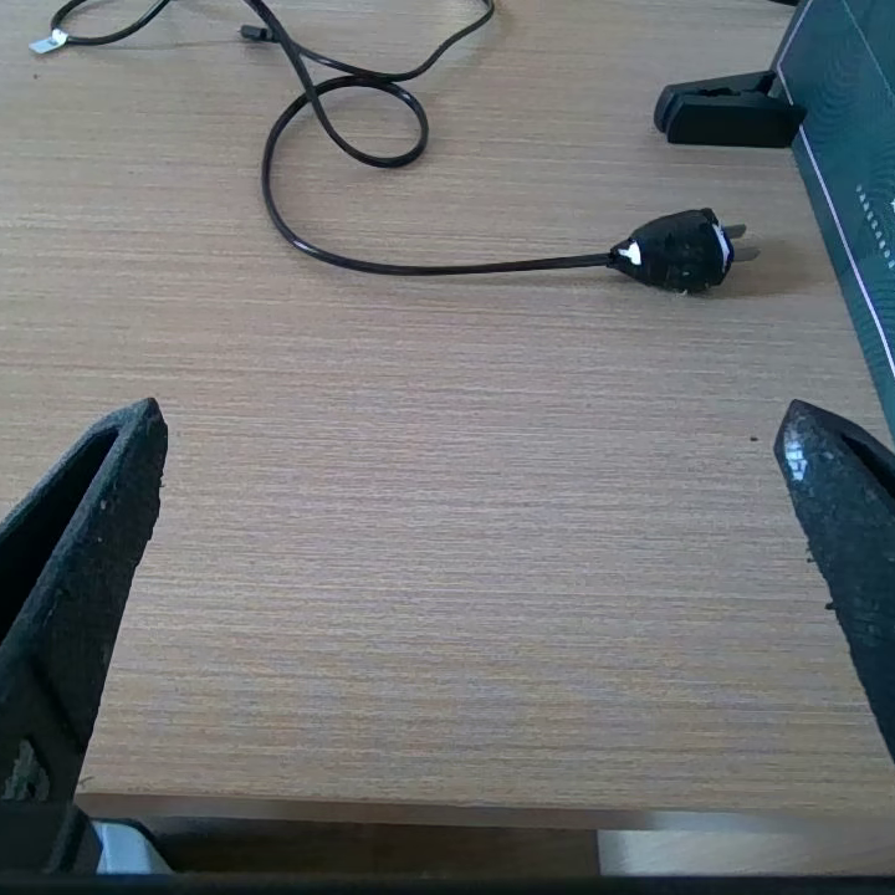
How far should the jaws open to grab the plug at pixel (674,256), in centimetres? 3.6
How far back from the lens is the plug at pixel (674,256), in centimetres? 34.4
